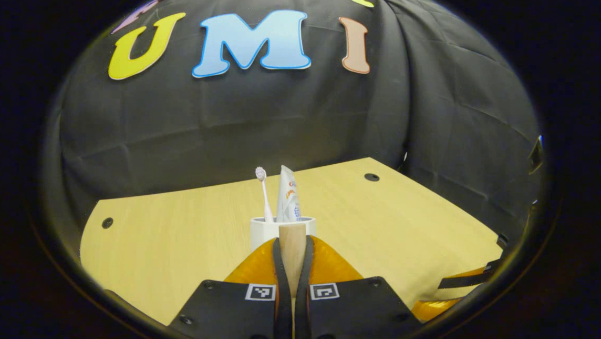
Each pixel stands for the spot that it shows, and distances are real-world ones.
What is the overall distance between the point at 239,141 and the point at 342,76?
18.58 inches

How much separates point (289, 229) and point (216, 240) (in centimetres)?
27.9

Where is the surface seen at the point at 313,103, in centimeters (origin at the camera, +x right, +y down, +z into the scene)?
(4.9, -26.2, 54.9)

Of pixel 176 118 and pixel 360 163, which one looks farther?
pixel 360 163

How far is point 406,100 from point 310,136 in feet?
1.913

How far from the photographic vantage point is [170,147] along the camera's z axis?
438 millimetres

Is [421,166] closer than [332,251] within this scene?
No

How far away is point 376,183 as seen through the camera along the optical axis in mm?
521

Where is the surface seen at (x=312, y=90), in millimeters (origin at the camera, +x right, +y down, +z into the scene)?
(47, -309, 526)

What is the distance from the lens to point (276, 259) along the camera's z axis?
0.319 ft

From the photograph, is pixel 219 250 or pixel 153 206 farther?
pixel 153 206

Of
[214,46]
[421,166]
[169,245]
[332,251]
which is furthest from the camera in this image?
[421,166]

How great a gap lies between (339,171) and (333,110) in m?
0.262

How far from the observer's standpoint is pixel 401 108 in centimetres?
68.7

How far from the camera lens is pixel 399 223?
0.344 meters

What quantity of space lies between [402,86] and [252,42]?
2.309 ft

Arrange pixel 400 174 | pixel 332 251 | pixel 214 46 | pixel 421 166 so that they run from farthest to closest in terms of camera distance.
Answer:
1. pixel 421 166
2. pixel 400 174
3. pixel 214 46
4. pixel 332 251

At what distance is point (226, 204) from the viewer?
422 mm

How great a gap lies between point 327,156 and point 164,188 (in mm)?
660

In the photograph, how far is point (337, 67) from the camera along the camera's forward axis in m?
0.508

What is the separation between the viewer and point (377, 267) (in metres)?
0.241

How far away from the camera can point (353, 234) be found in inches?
12.96

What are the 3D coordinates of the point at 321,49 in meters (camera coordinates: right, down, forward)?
(0.085, -0.482, 0.454)
